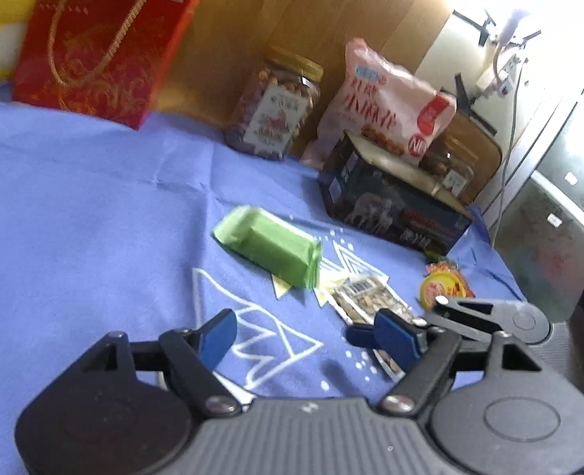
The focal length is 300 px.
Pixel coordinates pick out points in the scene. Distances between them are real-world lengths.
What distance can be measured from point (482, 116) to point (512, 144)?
0.584 ft

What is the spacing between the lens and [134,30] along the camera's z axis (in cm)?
24.1

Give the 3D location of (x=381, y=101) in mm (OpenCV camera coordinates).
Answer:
(142, -221, 434)

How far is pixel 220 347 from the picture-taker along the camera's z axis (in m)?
0.116

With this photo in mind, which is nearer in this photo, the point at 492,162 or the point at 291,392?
the point at 291,392

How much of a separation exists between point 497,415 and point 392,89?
1.620 feet

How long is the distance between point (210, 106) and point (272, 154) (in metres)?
0.138

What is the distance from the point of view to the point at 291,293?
0.225 metres

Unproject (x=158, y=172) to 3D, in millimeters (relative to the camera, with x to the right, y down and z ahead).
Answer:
(-128, -61, 261)

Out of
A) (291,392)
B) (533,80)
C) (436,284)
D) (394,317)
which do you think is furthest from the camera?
(533,80)

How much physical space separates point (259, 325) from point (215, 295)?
0.112 ft

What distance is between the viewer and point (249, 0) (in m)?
0.346

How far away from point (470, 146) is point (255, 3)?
0.549 metres

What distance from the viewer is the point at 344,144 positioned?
0.391 meters

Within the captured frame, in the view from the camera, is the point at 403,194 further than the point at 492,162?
No

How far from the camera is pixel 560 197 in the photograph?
0.513 meters

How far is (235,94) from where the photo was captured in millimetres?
439

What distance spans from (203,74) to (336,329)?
0.417 meters

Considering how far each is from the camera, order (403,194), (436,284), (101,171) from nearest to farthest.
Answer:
(101,171)
(436,284)
(403,194)

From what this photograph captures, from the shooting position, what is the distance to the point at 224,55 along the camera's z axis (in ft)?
1.303

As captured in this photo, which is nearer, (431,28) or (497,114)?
(431,28)

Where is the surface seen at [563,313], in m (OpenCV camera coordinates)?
(0.630, 0.176, 0.467)

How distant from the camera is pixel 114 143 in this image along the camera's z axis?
0.266 meters
